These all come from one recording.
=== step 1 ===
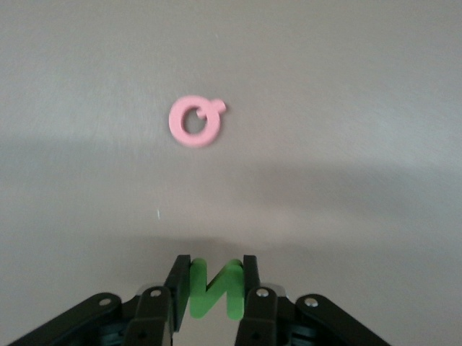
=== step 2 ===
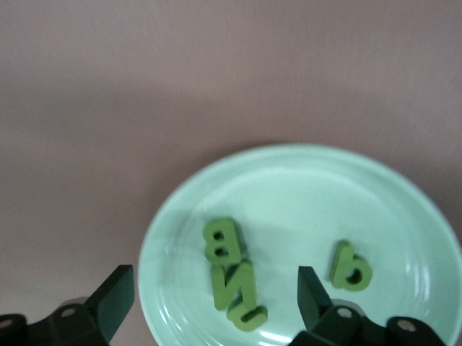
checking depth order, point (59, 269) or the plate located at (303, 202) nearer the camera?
The plate located at (303, 202)
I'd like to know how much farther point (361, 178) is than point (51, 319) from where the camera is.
5.8 centimetres
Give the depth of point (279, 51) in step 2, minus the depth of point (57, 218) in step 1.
-3.8 centimetres
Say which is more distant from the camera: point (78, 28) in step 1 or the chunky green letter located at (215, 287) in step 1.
Point (78, 28) in step 1
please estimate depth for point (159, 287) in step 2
19.4 centimetres
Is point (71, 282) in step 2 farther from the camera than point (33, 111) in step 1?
Yep
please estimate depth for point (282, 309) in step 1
11.3 centimetres
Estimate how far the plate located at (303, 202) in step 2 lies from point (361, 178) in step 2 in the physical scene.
3.8 centimetres
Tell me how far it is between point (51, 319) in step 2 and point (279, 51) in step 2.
16.8 centimetres
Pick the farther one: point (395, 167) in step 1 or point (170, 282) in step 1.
Point (395, 167) in step 1
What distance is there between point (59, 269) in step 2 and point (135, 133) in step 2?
13.5 centimetres
